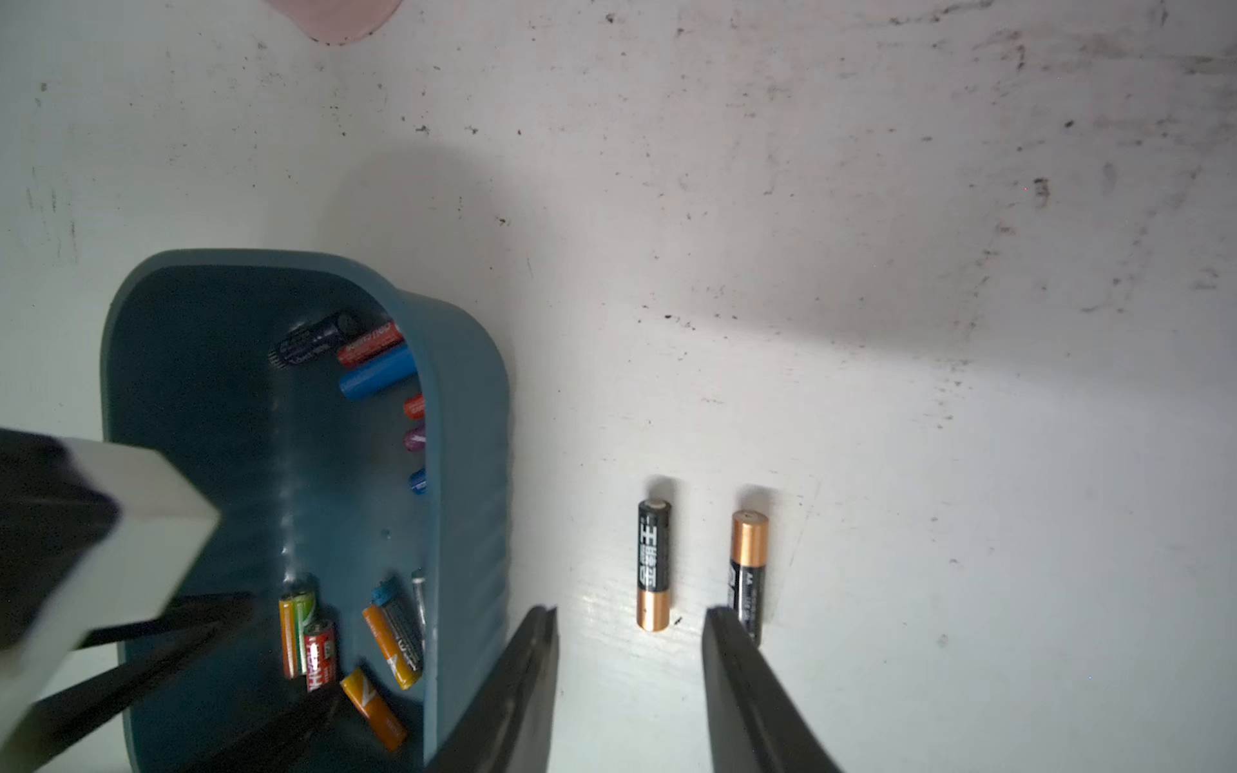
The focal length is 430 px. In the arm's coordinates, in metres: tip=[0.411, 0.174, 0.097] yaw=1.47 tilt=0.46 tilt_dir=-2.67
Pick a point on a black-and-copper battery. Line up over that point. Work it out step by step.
Black-and-copper battery: at (654, 508)
Spot straight below the gripper: (678, 498)
Gap right in the picture ≈ -0.008 m
Gap up in the picture ≈ -0.001 m
Picture right, in the arm's axes = (cos(yaw), sin(yaw)) = (cos(1.47), sin(1.47)) = (0.101, 0.995)
Picture up, in the arm's axes = (-sin(yaw), cos(yaw)) = (-0.995, 0.101)
Move = gap right × picture right + gap up × picture up = -0.008 × (0.101, 0.995) + (-0.001) × (-0.995, 0.101) = (0.000, -0.008) m
Goal = tip + move = (0.411, 0.174) + (0.000, -0.008) = (0.411, 0.166) m
Length of the move = √(0.000² + (-0.008)²) = 0.008 m
Lined up before moving (within 0.02 m)? 0.008 < 0.02, so yes
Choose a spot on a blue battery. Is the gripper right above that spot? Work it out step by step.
Blue battery: at (388, 368)
Spot straight below the gripper: (678, 498)
Gap right in the picture ≈ -0.132 m
Gap up in the picture ≈ 0.049 m
Picture right, in the arm's axes = (cos(yaw), sin(yaw)) = (cos(1.47), sin(1.47)) = (0.101, 0.995)
Picture up, in the arm's axes = (-sin(yaw), cos(yaw)) = (-0.995, 0.101)
Move = gap right × picture right + gap up × picture up = -0.132 × (0.101, 0.995) + 0.049 × (-0.995, 0.101) = (-0.062, -0.126) m
Goal = tip + move = (0.411, 0.174) + (-0.062, -0.126) = (0.349, 0.048) m
Length of the move = √((-0.062)² + (-0.126)²) = 0.140 m
Lined up (within 0.02 m)? 0.140 ≥ 0.02, so no
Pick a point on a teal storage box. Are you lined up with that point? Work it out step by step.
Teal storage box: at (298, 460)
Spot straight below the gripper: (678, 498)
Gap right in the picture ≈ -0.203 m
Gap up in the picture ≈ 0.002 m
Picture right, in the arm's axes = (cos(yaw), sin(yaw)) = (cos(1.47), sin(1.47)) = (0.101, 0.995)
Picture up, in the arm's axes = (-sin(yaw), cos(yaw)) = (-0.995, 0.101)
Move = gap right × picture right + gap up × picture up = -0.203 × (0.101, 0.995) + 0.002 × (-0.995, 0.101) = (-0.022, -0.202) m
Goal = tip + move = (0.411, 0.174) + (-0.022, -0.202) = (0.389, -0.028) m
Length of the move = √((-0.022)² + (-0.202)²) = 0.203 m
Lined up (within 0.02 m)? 0.203 ≥ 0.02, so no
